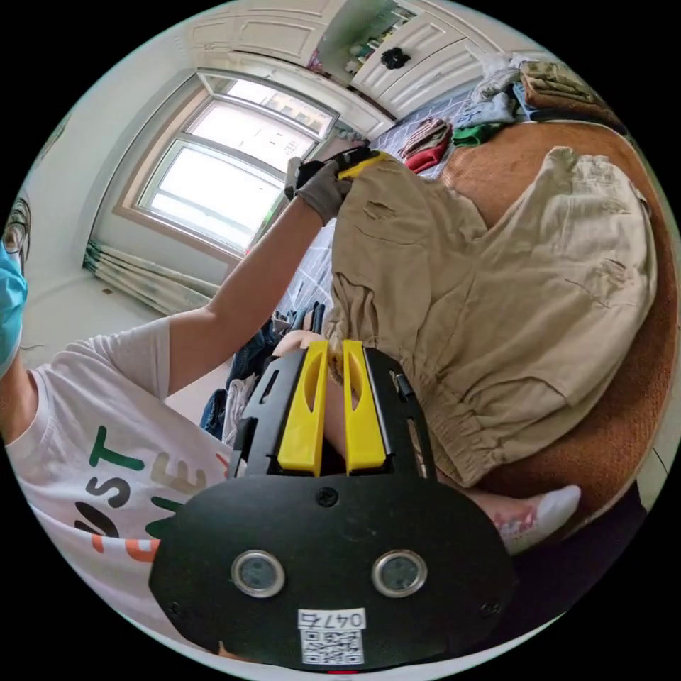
(1) What's the depth to pixel 198,254? Give it in cm. Leave out the unit.
Solution: 148.5
(2) Compute the depth of pixel 369,374 in camera coordinates. Give it in cm. Leave out the unit.
Solution: 9.3
(3) Quick one: depth of pixel 289,432? Give it in cm. Leave out the unit.
Solution: 6.8
(4) What's the camera's distance to pixel 217,274? Give it in cm. Leave out the unit.
Solution: 162.9
(5) Pixel 399,429 and pixel 188,255: distance? Give it in cm. Leave out the unit.
Solution: 219.1
